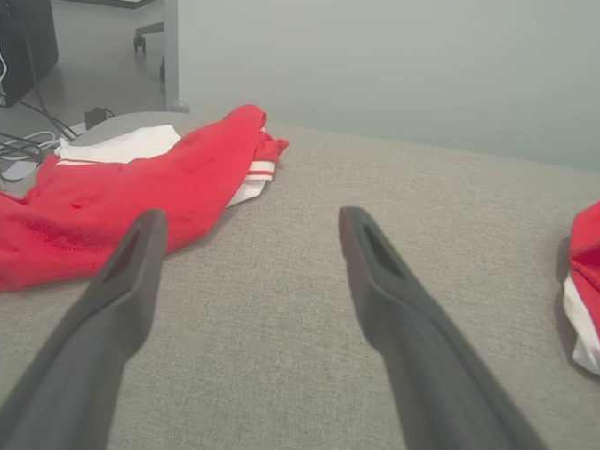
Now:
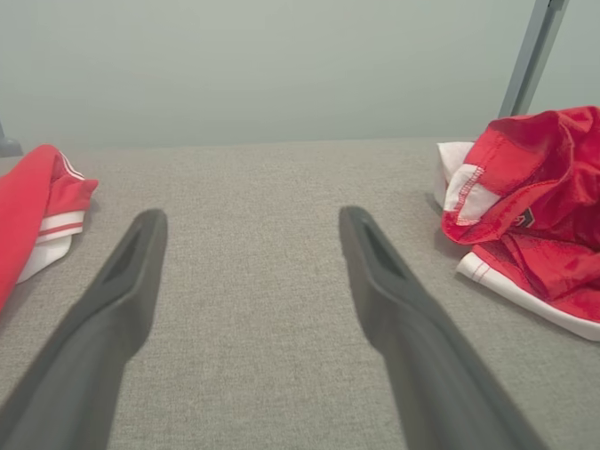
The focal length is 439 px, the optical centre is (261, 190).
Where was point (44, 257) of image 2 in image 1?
[243, 192]
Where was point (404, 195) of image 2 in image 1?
[575, 217]
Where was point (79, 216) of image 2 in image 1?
[272, 167]
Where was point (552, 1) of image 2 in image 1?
out of view
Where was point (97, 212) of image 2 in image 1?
[280, 169]
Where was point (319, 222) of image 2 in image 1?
[486, 221]
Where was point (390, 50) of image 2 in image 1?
[568, 79]
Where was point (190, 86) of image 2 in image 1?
[353, 82]
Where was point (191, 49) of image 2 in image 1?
[363, 47]
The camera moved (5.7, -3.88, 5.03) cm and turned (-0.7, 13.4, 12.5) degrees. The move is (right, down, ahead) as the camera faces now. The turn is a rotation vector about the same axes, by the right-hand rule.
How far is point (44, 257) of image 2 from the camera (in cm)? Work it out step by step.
Same point in image 1: (243, 192)
Lens distortion: small
Corrected for the turn = (243, 192) rotated by (0.7, -13.4, -12.5) degrees = (138, 202)
Parallax in x = 138 - 44 = 94 px
Pixels from centre = 138 - 261 = -123 px
Depth = (focal length × move right - pixels from centre × move ahead) / parallax = (439 × 5.7 - (-123) × 5.03) / 94 = (2502.3 - (-618.69)) / 94 = 3120.99 / 94 = 33.2 cm
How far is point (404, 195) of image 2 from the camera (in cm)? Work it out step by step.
Same point in image 1: (575, 217)
Lens distortion: too large to triangulate
Estimated depth ≈ 41.8 cm
